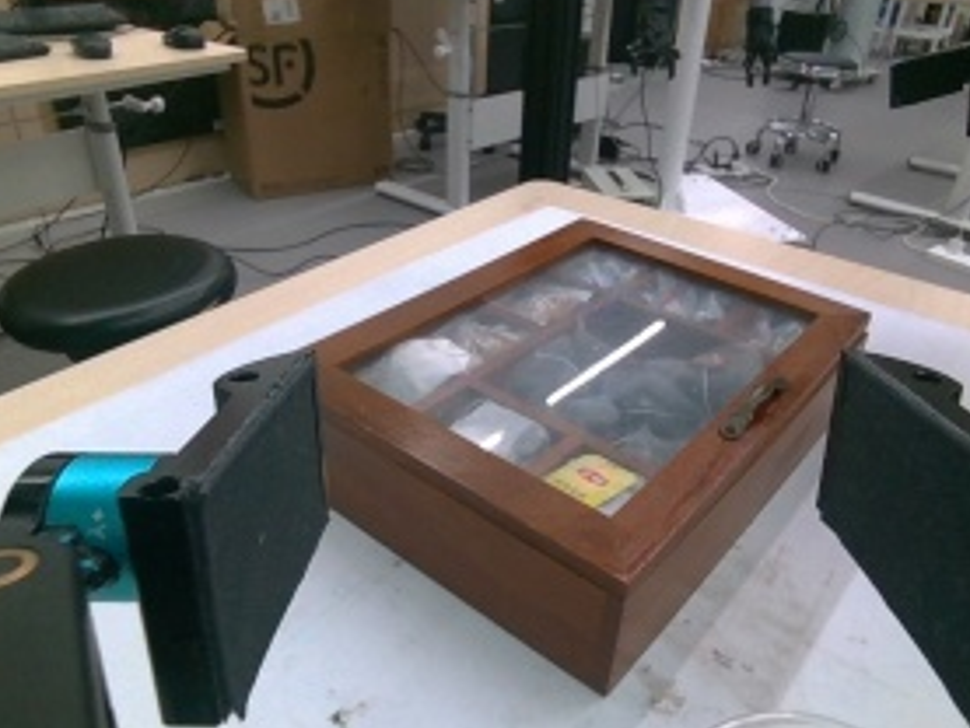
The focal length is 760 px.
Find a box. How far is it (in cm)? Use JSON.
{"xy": [562, 453], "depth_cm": 31.6}
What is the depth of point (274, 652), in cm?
28.6
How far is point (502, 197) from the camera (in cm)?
75.0
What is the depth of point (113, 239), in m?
1.16
